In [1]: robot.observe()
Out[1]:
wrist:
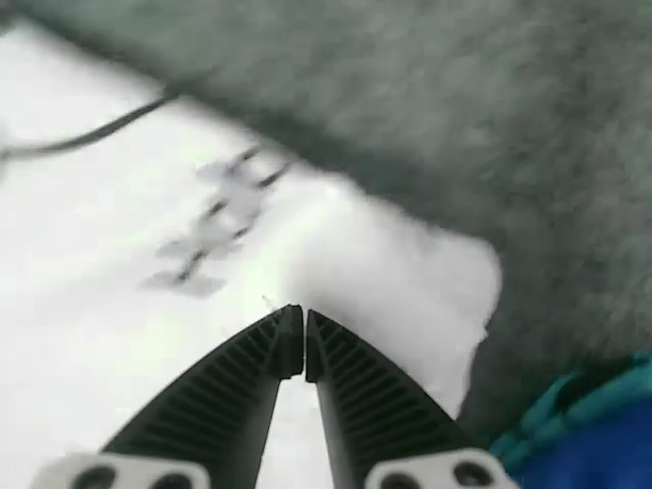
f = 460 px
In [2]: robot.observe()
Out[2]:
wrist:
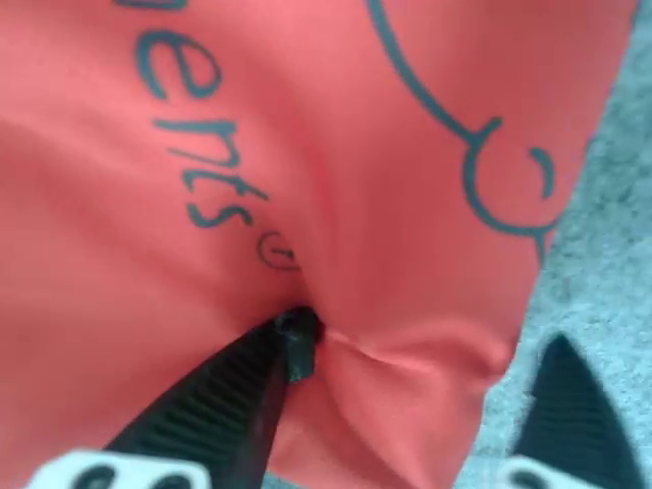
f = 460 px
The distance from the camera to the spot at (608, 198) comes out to 9.9 cm.
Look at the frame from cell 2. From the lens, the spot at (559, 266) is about 10.8 cm away.
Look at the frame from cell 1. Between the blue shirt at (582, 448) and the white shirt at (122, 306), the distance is 14.9 cm.
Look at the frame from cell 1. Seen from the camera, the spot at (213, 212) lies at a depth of 14.5 cm.
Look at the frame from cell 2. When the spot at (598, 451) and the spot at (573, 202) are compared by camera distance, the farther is the spot at (573, 202).
